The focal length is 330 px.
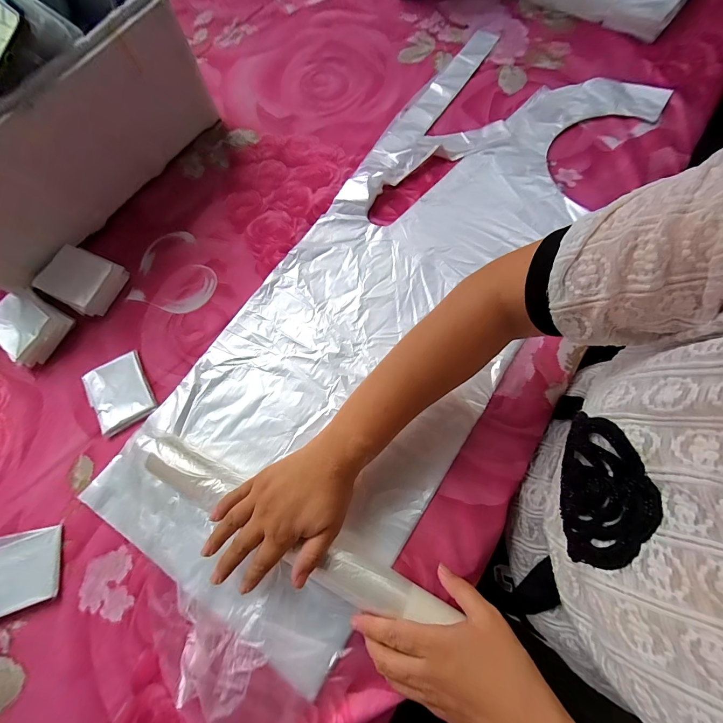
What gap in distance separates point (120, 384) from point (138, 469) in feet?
0.343

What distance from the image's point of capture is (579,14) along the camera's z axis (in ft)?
1.709

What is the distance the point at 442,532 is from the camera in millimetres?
329

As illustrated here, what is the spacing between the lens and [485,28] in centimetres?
53.8

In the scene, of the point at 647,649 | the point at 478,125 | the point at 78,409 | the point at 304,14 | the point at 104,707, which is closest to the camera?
the point at 647,649

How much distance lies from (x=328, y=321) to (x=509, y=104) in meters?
0.444

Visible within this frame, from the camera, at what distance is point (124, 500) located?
1.107 ft

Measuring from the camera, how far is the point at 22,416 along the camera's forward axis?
0.385 meters

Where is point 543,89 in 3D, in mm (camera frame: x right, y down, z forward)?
(268, -400, 482)

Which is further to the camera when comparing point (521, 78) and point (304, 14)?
point (304, 14)

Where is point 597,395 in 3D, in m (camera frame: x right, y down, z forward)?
(0.183, 0.027, 0.255)

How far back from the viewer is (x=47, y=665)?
307mm

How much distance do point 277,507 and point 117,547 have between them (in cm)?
19.4

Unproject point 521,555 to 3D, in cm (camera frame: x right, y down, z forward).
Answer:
(16.8, 20.4, 34.5)

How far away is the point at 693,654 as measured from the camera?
15.8 centimetres

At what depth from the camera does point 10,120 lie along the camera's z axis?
1.089 feet

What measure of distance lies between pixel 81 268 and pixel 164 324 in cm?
12.0

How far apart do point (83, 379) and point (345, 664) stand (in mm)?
412

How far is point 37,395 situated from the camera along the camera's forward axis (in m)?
0.391

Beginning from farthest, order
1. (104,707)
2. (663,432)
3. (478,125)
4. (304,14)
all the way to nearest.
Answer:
(304,14), (478,125), (104,707), (663,432)

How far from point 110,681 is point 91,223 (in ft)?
1.688

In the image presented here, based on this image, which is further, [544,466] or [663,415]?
[544,466]

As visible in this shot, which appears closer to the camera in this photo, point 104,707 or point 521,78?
point 104,707
